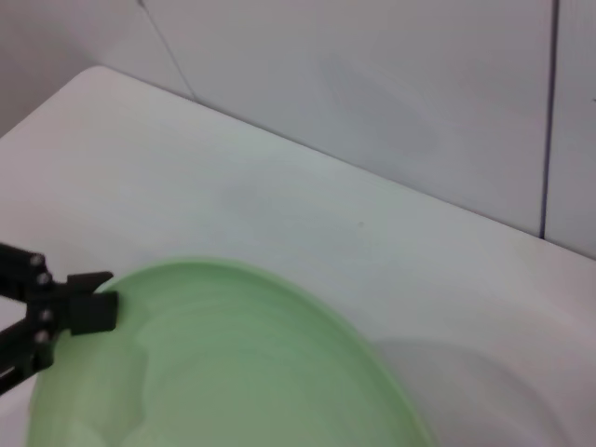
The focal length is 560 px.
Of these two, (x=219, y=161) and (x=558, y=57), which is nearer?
(x=558, y=57)

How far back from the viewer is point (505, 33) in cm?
28.7

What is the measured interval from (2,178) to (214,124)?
10.07 inches

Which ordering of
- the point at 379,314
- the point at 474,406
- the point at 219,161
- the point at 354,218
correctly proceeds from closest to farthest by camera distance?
the point at 474,406 → the point at 379,314 → the point at 354,218 → the point at 219,161

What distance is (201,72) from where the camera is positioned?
1.815ft

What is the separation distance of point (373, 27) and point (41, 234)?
39.4 centimetres

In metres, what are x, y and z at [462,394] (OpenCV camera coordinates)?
(0.099, 0.107, 0.357)

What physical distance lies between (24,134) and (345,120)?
17.27 inches

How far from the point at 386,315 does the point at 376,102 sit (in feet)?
0.499

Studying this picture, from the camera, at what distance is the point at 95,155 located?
2.031 feet

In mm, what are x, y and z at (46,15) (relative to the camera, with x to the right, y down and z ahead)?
(-313, -254, 690)

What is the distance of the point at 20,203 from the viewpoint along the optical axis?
0.603 meters

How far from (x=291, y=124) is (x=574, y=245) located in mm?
257

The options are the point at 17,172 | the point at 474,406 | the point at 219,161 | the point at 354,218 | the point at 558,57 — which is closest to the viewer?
the point at 558,57

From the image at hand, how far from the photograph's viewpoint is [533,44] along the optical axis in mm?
282

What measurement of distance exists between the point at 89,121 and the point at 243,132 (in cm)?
21.1

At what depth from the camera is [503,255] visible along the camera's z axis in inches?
16.03

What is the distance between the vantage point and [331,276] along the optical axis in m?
0.437

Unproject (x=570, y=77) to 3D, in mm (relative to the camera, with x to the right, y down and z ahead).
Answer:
(133, -73, 284)

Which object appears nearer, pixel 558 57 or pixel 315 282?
pixel 558 57

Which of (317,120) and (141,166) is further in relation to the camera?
(141,166)

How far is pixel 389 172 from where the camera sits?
47.0cm

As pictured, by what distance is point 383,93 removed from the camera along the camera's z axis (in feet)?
1.282
